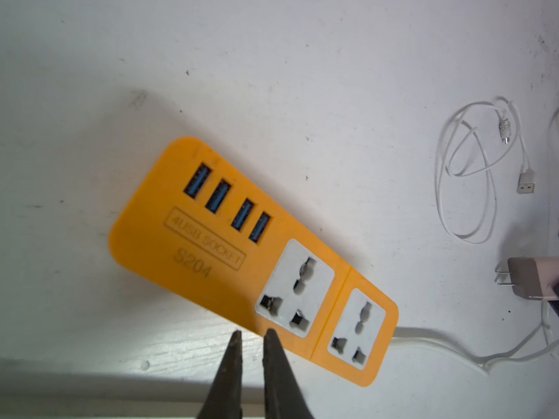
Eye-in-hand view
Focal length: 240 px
Prompt: Can you tell if the power strip seen at 251,262 is closer to the camera than the spot at pixel 234,390? Answer yes or no.
Response: No.

Prompt: Find the distance between the spot at pixel 491,278 and the camera. [mm] A rough figure will do.
Response: Depth: 286 millimetres.

Prompt: what's the real distance the power strip seen at 251,262 to the spot at pixel 420,172
[mm] A rough figure will do.
Response: The distance is about 177 millimetres.

Prompt: Of the spot at pixel 430,147 and the spot at pixel 294,79, which is a longer way from the camera?
Response: The spot at pixel 430,147 is farther.

Prompt: distance camera the spot at pixel 448,289
[mm] A rough figure will do.
Response: Approximately 242 millimetres.

Prompt: Say which is nearer to the lens: the spot at pixel 420,172 or the spot at pixel 70,47.
Response: The nearer one is the spot at pixel 70,47.

